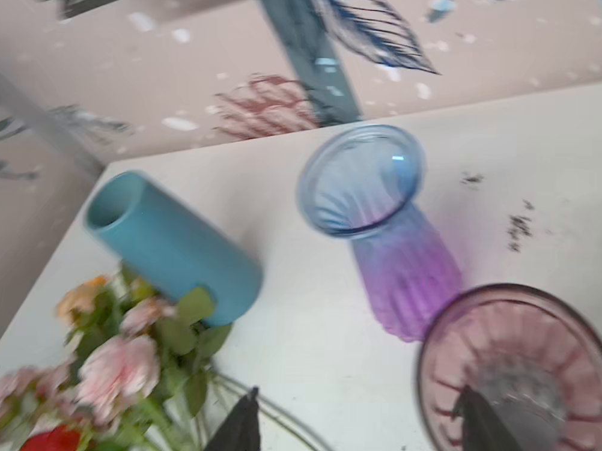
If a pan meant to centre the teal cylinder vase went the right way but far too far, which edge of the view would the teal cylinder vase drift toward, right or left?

right

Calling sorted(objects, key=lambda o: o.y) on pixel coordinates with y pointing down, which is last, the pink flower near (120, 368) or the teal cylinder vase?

the pink flower

